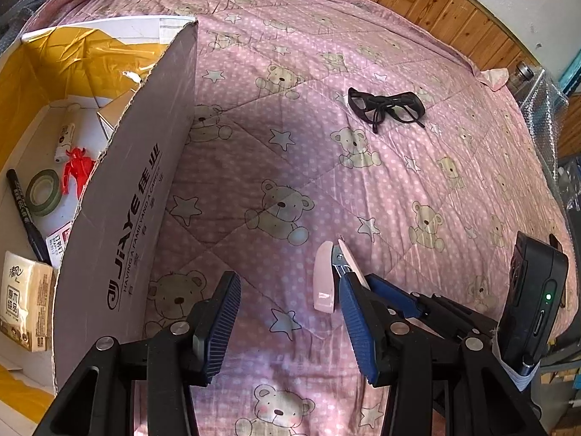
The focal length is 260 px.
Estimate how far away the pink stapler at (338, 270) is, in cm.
22.8
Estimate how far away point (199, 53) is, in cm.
31.1
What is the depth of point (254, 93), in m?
0.300
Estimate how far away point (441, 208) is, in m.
0.304
